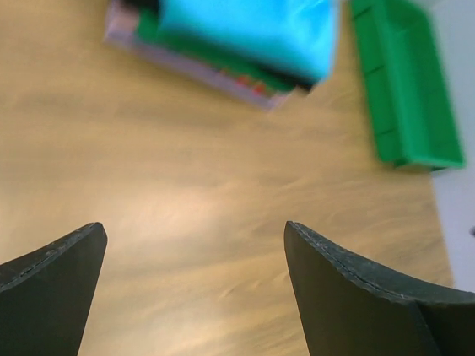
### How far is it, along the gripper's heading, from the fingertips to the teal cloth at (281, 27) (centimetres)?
Close to 25.8 centimetres.

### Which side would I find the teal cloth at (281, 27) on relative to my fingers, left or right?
From what I can see, right.

